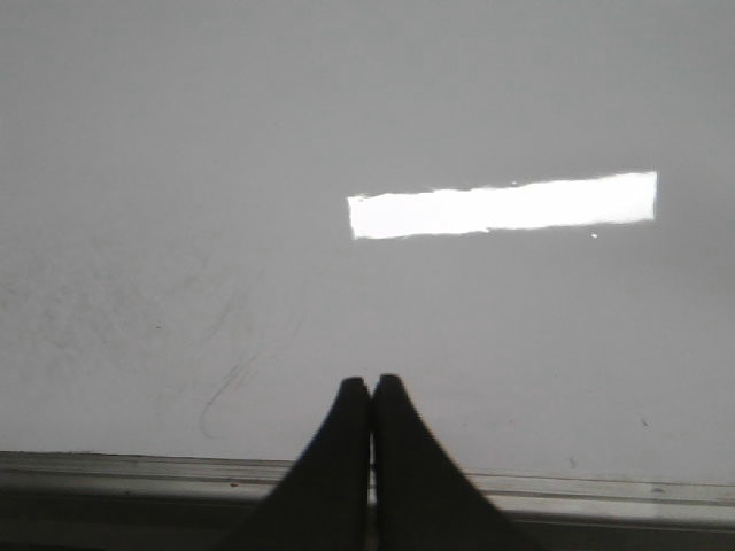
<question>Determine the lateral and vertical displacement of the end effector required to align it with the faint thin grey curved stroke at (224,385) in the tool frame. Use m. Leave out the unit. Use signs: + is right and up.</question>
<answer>[-0.077, -0.094]</answer>
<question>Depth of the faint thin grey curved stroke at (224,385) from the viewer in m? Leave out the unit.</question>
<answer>0.299</answer>
